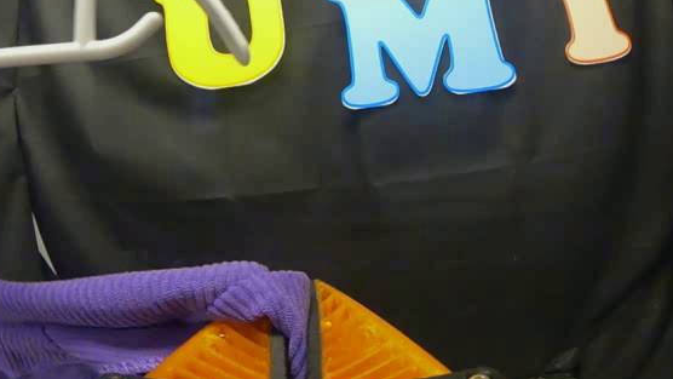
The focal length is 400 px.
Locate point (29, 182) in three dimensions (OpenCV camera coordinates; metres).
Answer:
(-0.833, 0.033, 0.827)

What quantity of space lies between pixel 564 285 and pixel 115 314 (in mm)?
871

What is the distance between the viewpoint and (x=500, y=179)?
689 millimetres

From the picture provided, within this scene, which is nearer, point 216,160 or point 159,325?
point 159,325

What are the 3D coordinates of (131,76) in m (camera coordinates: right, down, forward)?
(-0.457, -0.267, 0.739)

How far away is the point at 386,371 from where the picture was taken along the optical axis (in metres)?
0.09

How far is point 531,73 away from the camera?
24.90 inches

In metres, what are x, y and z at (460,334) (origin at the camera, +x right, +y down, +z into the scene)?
(0.279, 0.382, 0.788)

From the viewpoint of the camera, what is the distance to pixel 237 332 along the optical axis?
0.12m

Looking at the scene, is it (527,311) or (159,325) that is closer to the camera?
(159,325)

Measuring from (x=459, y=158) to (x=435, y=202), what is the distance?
0.341 ft

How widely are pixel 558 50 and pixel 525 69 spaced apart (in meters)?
0.09

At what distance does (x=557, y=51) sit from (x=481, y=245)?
17.50 inches

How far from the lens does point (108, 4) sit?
71.5 centimetres

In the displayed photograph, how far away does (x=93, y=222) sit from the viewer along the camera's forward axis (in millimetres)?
816

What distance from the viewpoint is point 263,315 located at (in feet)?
0.40

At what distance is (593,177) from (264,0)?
786 mm

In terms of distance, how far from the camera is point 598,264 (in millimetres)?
711

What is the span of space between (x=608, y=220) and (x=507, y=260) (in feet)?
0.80

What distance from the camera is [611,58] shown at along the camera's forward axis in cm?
58.6

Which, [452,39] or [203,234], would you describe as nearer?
[452,39]

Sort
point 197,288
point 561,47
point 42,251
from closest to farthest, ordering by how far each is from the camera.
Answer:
point 197,288 → point 561,47 → point 42,251

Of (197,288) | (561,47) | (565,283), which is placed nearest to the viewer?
(197,288)
